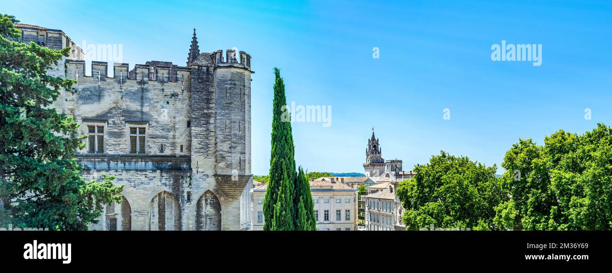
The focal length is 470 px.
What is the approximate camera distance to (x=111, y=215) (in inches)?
1006

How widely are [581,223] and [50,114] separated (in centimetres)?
2649

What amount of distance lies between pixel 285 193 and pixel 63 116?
42.1 ft

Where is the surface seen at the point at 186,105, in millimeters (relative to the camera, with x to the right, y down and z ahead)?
(-6909, -1785, 27047)

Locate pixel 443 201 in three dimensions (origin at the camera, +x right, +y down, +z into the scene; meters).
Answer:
(11.13, 5.29, 37.91)

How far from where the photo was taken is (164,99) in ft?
87.7

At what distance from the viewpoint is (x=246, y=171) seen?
27.4m

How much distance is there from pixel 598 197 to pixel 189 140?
2283 centimetres

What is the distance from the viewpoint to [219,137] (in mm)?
26734

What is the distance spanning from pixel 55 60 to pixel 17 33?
1608 millimetres

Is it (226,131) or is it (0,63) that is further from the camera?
(226,131)

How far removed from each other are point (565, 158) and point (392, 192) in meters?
46.1

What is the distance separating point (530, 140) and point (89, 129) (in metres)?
27.9

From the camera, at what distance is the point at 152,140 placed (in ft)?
86.6

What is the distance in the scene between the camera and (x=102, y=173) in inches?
994

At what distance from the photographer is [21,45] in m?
17.7

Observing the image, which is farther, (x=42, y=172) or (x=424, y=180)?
(x=424, y=180)

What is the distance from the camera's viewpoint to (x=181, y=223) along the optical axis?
26.1m

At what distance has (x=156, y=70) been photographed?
87.6ft

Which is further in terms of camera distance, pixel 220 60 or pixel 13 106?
pixel 220 60

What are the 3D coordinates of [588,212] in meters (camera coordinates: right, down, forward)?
(15.30, 4.11, 25.28)
